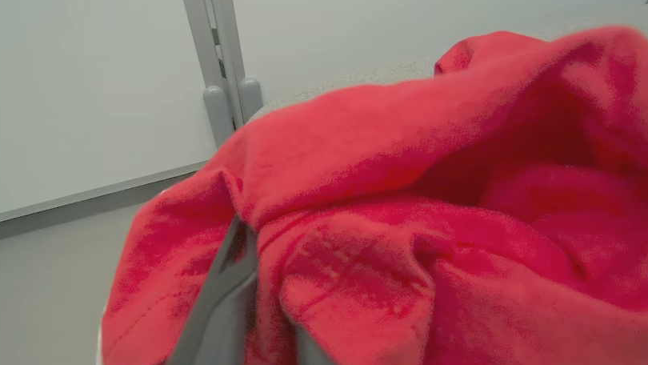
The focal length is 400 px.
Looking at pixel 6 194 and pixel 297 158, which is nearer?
pixel 297 158

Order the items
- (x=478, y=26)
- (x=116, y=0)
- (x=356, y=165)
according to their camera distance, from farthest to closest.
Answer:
(x=478, y=26) > (x=116, y=0) > (x=356, y=165)

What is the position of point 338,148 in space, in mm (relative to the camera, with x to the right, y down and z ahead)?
(3, -8, 91)

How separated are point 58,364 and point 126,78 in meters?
0.481

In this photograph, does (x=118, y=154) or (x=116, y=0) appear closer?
(x=116, y=0)

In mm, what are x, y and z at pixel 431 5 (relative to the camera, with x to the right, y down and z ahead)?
(198, -332, 775)

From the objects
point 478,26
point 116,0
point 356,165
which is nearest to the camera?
point 356,165

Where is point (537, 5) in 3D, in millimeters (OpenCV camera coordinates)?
(425, -357, 862)

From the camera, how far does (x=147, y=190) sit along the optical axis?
0.836 m

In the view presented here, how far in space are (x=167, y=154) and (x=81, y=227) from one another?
0.252m

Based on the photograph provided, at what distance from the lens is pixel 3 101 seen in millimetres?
584

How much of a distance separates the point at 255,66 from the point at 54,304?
0.563 m

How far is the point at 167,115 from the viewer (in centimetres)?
71.1

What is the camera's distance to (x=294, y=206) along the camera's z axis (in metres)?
0.088

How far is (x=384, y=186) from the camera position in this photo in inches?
3.55

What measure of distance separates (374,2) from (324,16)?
9.6cm

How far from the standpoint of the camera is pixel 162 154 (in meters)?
0.753

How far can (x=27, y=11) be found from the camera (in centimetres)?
52.8

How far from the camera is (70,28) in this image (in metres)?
0.565

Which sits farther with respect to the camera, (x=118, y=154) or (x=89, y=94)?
(x=118, y=154)

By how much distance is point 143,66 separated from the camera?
64.3 centimetres

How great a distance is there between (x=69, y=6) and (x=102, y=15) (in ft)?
0.161

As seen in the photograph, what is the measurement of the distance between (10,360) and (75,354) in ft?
0.375
